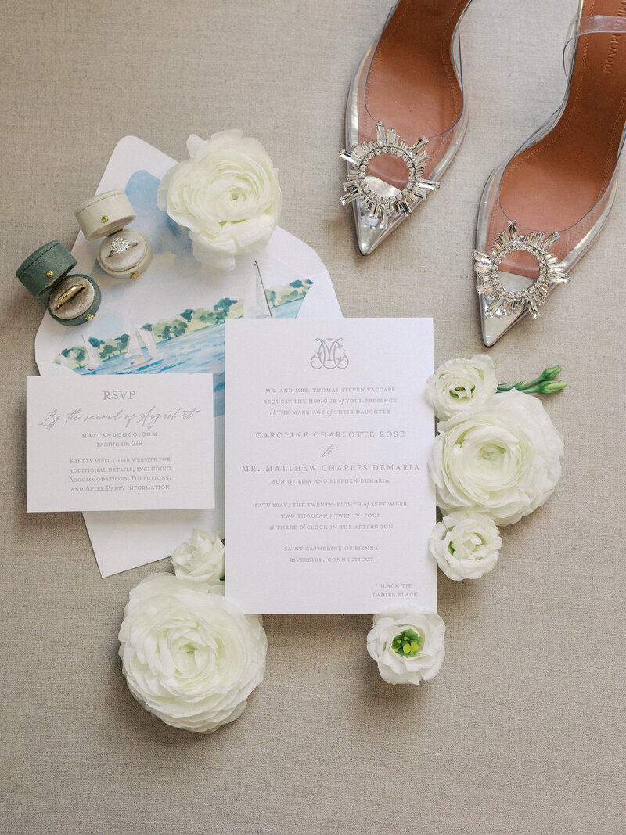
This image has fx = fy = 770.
<question>For my lab report, what is the width of the white ranunculus flower at (189,652)?
[1] 1.6 centimeters
[2] 2.8 centimeters
[3] 8.9 centimeters
[4] 5.0 centimeters</question>
<answer>[3]</answer>
<question>For my lab report, what is the width of the crystal embellished buckle at (404,194)?
[1] 3.4 centimeters
[2] 5.0 centimeters</question>
<answer>[2]</answer>
<question>For my lab report, what is the width of the flower stem at (538,383)?</question>
<answer>1.0 centimeters</answer>
<question>For my lab report, what is the width of the white envelope at (169,303)?
[1] 6.2 centimeters
[2] 29.4 centimeters
[3] 10.5 centimeters
[4] 17.5 centimeters</question>
<answer>[4]</answer>
